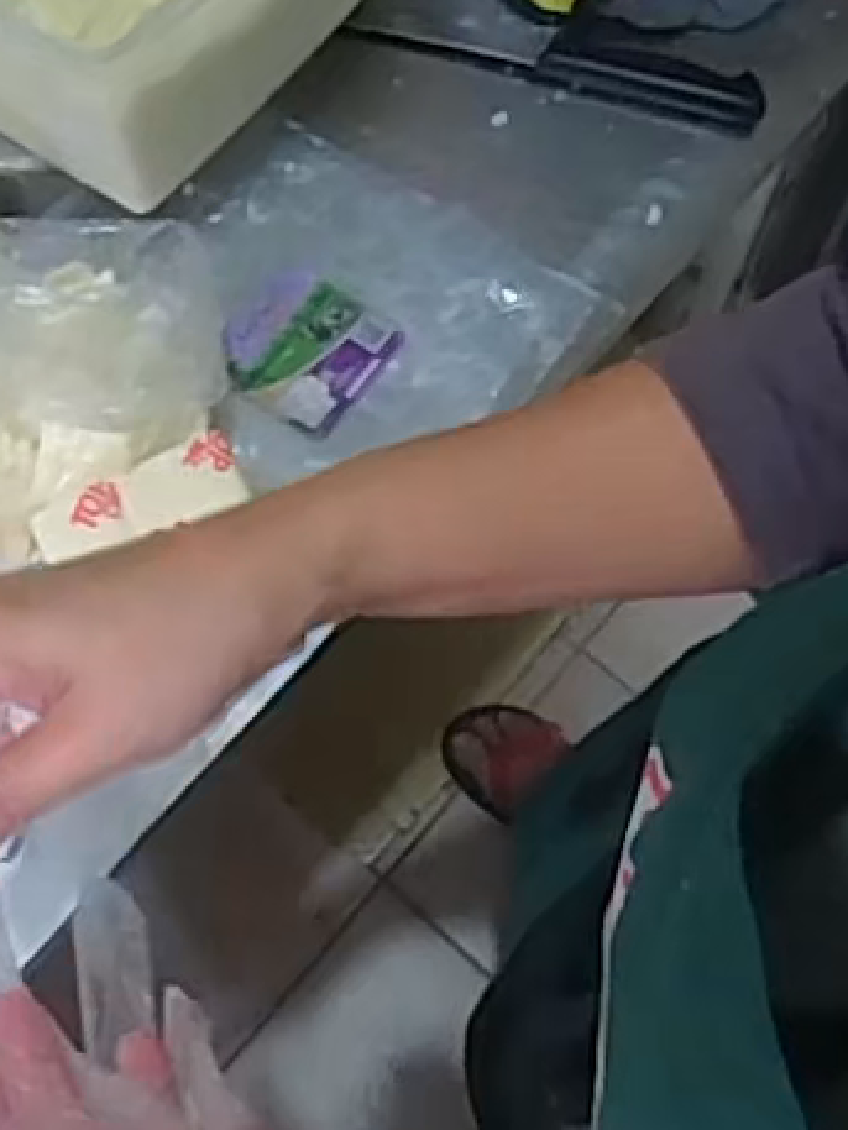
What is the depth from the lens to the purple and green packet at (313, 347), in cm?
71.0
